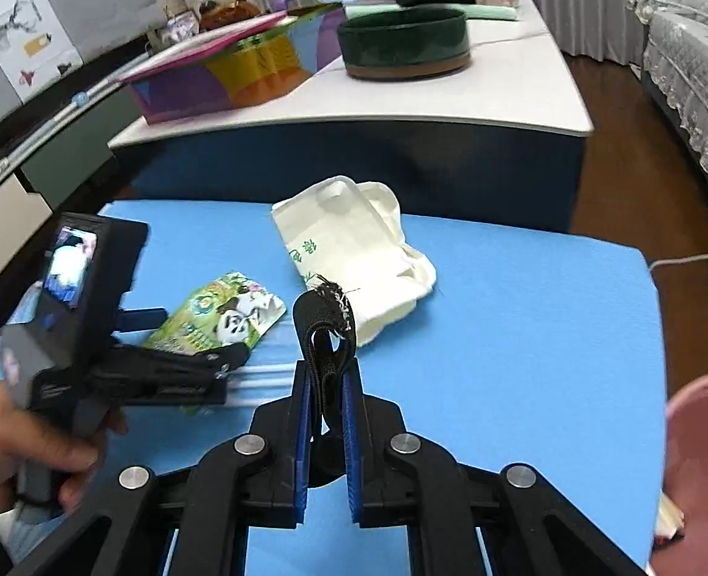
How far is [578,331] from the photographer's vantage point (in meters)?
0.23

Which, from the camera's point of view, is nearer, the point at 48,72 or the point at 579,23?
the point at 48,72

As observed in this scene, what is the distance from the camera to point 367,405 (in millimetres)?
95

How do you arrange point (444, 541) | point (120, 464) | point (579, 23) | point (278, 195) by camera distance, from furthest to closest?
point (579, 23) → point (278, 195) → point (120, 464) → point (444, 541)

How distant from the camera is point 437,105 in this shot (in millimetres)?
278

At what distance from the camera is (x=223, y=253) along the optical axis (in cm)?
36.3

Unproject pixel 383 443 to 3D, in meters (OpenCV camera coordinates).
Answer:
(0.007, 0.035, 0.080)

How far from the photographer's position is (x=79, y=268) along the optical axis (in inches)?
6.44

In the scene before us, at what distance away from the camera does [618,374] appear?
0.669ft

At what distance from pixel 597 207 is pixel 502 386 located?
76.6cm

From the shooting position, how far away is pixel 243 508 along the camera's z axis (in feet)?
0.20

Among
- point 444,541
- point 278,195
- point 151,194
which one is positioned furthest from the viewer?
point 151,194

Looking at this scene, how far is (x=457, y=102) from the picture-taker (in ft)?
0.90

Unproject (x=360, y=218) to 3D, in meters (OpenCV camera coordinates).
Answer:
(0.006, -0.056, 0.302)

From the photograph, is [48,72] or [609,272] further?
[48,72]

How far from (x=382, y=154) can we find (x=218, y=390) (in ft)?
0.75

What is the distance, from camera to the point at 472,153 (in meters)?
0.28

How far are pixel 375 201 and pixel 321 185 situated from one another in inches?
1.83

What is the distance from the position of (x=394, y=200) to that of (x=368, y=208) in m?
0.02

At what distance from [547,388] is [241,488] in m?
0.21

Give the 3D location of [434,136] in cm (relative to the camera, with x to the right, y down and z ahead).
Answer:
(6.5, -11.9, 27.7)

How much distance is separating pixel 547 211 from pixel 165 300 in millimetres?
360

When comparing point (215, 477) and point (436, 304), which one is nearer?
point (215, 477)
